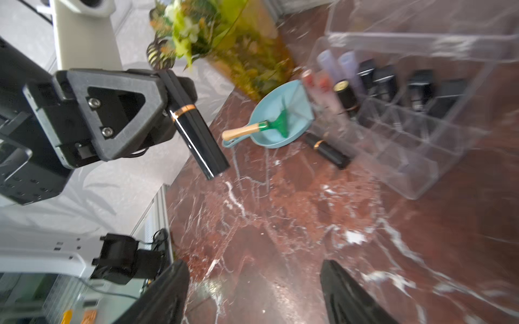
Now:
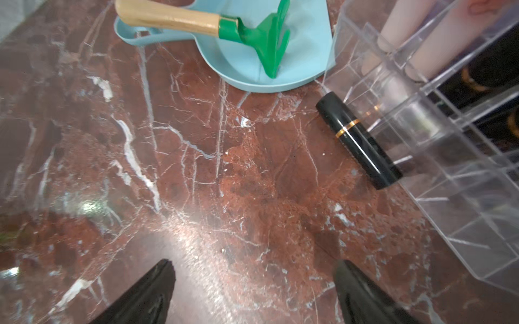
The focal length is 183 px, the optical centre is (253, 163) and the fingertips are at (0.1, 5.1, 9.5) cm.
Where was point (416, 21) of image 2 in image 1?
[335, 97]
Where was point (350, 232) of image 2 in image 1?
[334, 197]
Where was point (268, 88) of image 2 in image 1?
[284, 142]
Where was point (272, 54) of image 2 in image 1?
[284, 127]
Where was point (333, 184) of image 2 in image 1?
[322, 175]
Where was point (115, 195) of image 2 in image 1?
[226, 215]
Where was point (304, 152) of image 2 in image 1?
[306, 165]
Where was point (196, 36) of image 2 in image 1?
[251, 134]
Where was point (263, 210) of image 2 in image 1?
[290, 200]
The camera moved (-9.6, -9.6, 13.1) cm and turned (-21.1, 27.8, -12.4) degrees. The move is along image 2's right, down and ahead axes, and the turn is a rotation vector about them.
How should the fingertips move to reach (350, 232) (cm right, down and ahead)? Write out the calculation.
Same point in image 1: (334, 197)
Lens distortion: small
Without the rotation = (334, 197) rotated by (21.1, -27.8, 12.4) degrees = (239, 134)
Shift in x = 239 - 350 = -111 px
Pixels from centre = 239 - 253 = -14 px
Depth = (focal length * move right - pixels from centre * move ahead) / shift = (183 * (-9.6) - (-14) * 13.1) / (-111) = (-1756.8 - (-183.4)) / (-111) = -1573.4 / (-111) = 14.2 cm
Right of the camera ≈ 7.6 cm
Down from the camera ≈ 5.0 cm
From the fingertips = (right, down, depth) - fingertips = (7.6, 5.0, 14.2) - (0.1, 5.1, 9.5) = (7.5, -0.1, 4.7) cm
Between the fingers? no
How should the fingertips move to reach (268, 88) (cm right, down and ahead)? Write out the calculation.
Same point in image 1: (284, 142)
Lens distortion: small
Without the rotation = (284, 142) rotated by (21.1, -27.8, 12.4) degrees = (204, 62)
Shift in x = 204 - 268 = -64 px
Pixels from centre = 204 - 253 = -49 px
Depth = (focal length * move right - pixels from centre * move ahead) / shift = (183 * (-9.6) - (-49) * 13.1) / (-64) = (-1756.8 - (-641.9)) / (-64) = -1114.9 / (-64) = 17.4 cm
Right of the camera ≈ 1.4 cm
Down from the camera ≈ -6.7 cm
From the fingertips = (right, down, depth) - fingertips = (1.4, -6.7, 17.4) - (0.1, 5.1, 9.5) = (1.3, -11.8, 7.9) cm
Between the fingers? no
